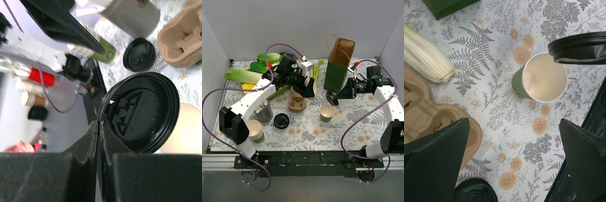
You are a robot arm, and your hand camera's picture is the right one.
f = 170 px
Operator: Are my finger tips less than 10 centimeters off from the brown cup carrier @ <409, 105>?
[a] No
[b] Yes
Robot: a
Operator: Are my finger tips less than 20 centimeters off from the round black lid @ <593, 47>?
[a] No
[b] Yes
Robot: b
